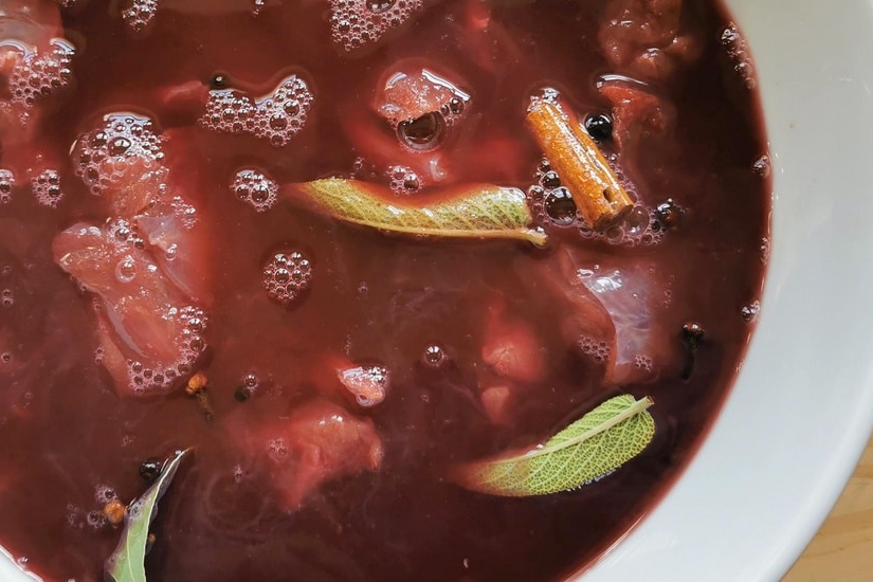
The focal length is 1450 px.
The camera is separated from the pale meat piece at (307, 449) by 12.0 in.
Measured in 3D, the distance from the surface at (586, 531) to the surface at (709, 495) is 1.0 in.
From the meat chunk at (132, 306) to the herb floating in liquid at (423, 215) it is 2.5 in.
